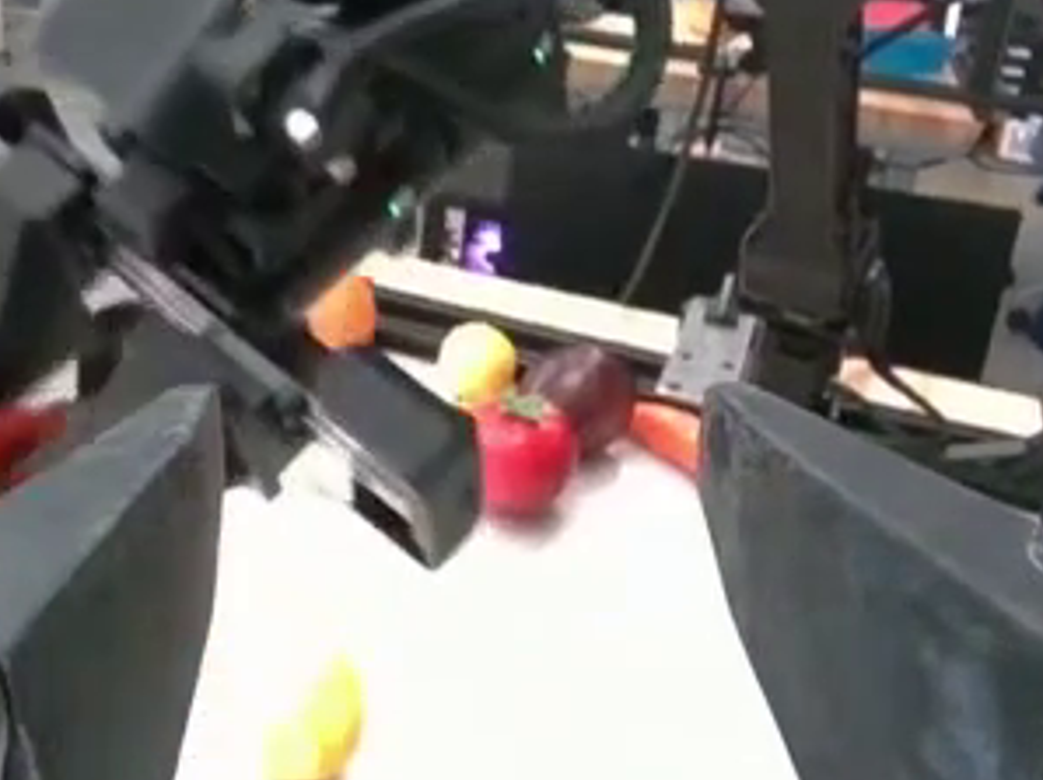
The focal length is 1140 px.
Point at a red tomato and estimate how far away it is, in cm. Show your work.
Location: (530, 449)
Opposite edges: (526, 396), (526, 515)
Size in pixels = 515 - 396 = 119 px
True size ~ 6.6 cm
Depth = focal length * true size / size in pixels = 1140 * 6.6 / 119 = 63.2 cm
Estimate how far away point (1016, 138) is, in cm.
207.5
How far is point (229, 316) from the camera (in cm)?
25.5
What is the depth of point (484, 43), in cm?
27.6
